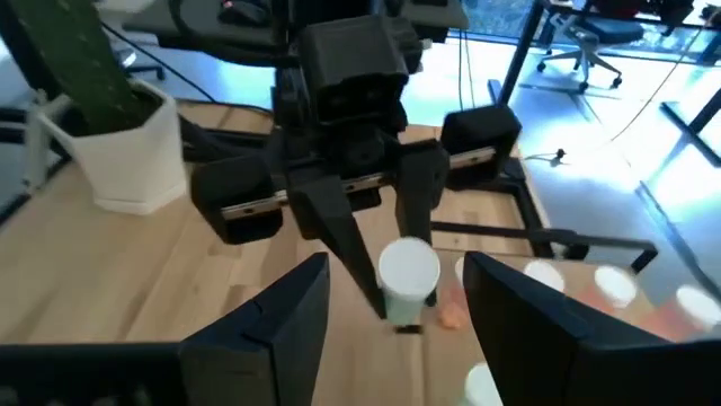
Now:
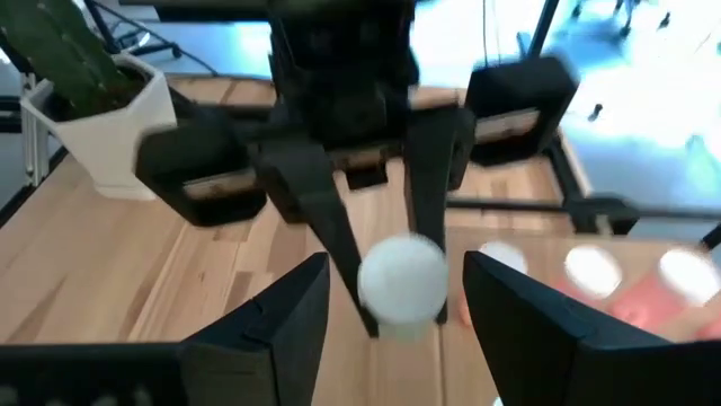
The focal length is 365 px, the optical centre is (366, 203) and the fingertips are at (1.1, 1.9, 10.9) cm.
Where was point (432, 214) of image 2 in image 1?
[420, 227]
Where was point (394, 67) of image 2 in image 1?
[390, 119]
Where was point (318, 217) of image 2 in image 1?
[337, 231]
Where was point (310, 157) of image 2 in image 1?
[331, 185]
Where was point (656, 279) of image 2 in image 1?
[593, 289]
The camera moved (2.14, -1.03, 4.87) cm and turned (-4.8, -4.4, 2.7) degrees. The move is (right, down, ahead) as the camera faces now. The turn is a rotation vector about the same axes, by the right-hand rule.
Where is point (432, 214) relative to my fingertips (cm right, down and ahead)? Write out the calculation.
In image 1: (420, 227)
Lens distortion: small
With the camera's turn undone = (420, 227) rotated by (4.8, 4.4, -2.7) degrees = (449, 193)
Parallax in y = 193 - 214 = -21 px
Pixels from centre = 193 - 203 = -10 px
Depth = (focal length × move down - pixels from centre × move ahead) / parallax = (365 × (-1.03) - (-10) × 4.87) / (-21) = (-375.95 - (-48.7)) / (-21) = -327.25 / (-21) = 15.6 cm
Right of the camera = (x - centre x) × depth / focal length = (432 - 366) × 15.6 / 365 = 2.8 cm
Down from the camera = (y - centre y) × depth / focal length = (214 - 203) × 15.6 / 365 = 0.5 cm
Offset = (right, down, depth) - fingertips = (2.8, 0.5, 15.6) - (1.1, 1.9, 10.9) = (1.7, -1.4, 4.7) cm
If I closed now, would that point be between the fingertips? no
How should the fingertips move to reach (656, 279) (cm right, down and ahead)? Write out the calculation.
In image 1: (593, 289)
Lens distortion: small
With the camera's turn undone = (593, 289) rotated by (4.8, 4.4, -2.7) degrees = (633, 249)
Parallax in y = 249 - 279 = -30 px
Pixels from centre = 249 - 203 = 46 px
Depth = (focal length × move down - pixels from centre × move ahead) / parallax = (365 × (-1.03) - 46 × 4.87) / (-30) = (-375.95 - 224.02) / (-30) = -599.97 / (-30) = 20.0 cm
Right of the camera ≈ 16.1 cm
Down from the camera ≈ 4.2 cm
Offset = (right, down, depth) - fingertips = (16.1, 4.2, 20.0) - (1.1, 1.9, 10.9) = (15.0, 2.3, 9.1) cm
If I closed now, would that point be between the fingertips? no
